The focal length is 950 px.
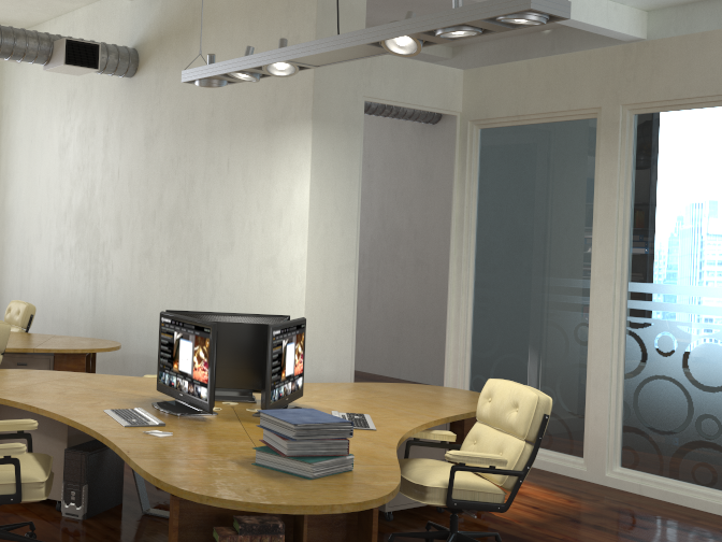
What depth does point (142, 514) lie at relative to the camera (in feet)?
19.5

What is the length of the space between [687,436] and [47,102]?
789 cm

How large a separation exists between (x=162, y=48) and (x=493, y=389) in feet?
17.5

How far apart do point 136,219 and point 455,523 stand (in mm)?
5300

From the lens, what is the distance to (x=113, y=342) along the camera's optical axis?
29.4 ft

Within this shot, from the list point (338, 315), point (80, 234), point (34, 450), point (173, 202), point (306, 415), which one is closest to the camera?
point (306, 415)

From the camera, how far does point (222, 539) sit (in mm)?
3925

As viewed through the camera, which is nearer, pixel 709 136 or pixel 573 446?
pixel 709 136

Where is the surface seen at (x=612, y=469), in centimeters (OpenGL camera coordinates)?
(189, -152, -789)

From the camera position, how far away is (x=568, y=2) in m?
4.79

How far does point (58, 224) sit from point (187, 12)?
3354 mm

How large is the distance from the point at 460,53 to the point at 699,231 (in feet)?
19.6

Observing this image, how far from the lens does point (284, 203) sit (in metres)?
7.94

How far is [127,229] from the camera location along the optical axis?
32.1 feet

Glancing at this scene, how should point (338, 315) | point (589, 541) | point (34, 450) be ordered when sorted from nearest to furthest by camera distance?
1. point (34, 450)
2. point (589, 541)
3. point (338, 315)

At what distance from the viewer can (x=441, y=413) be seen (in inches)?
243

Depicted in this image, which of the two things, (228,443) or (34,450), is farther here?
(34,450)

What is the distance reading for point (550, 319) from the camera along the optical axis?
8.36 metres

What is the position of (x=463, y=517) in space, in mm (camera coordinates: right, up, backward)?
(650, -1623, -6588)

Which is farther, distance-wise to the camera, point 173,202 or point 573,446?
point 173,202

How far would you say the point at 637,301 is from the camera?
308 inches

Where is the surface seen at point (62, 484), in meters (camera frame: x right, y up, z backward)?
(-1.84, -1.33, -5.74)

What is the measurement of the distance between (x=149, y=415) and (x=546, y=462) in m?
4.09
